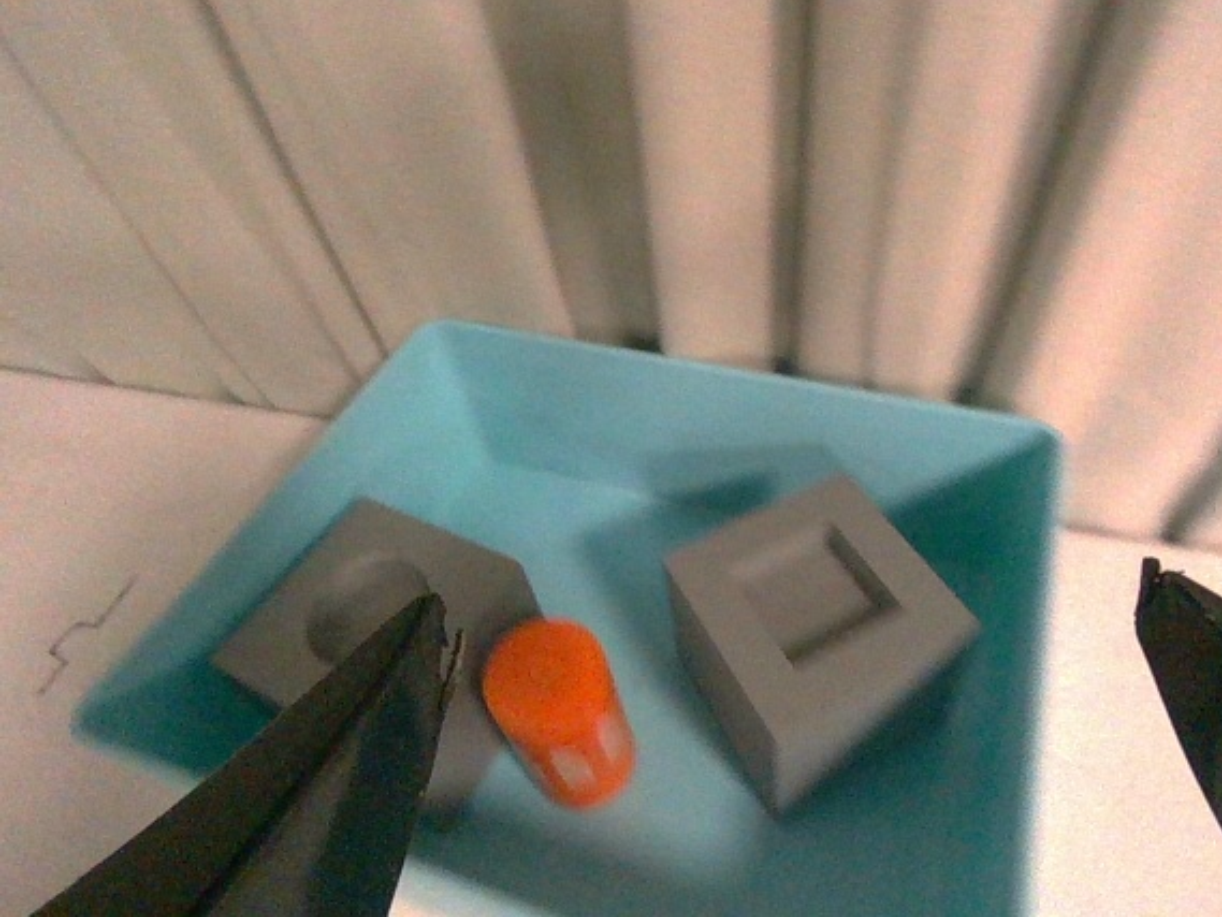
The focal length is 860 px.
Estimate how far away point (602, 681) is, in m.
0.306
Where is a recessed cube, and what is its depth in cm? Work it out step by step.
Pixel: (812, 621)
Endpoints: (716, 535), (880, 722)
Size in pixels = √((880 - 716)² + (722 - 535)²) = 249 px
Real size ≈ 9.2 cm
Depth = focal length · real size / size in pixels = 860 · 9.2 / 249 = 31.8 cm
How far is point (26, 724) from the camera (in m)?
0.414
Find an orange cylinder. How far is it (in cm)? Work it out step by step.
Pixel: (550, 696)
Endpoints: (506, 731), (616, 695)
Size in pixels = √((616 - 506)² + (731 - 695)²) = 116 px
Real size ≈ 4.0 cm
Depth = focal length · real size / size in pixels = 860 · 4.0 / 116 = 29.7 cm
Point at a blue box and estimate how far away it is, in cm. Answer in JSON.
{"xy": [574, 456], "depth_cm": 46.7}
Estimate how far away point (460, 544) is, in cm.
35.2
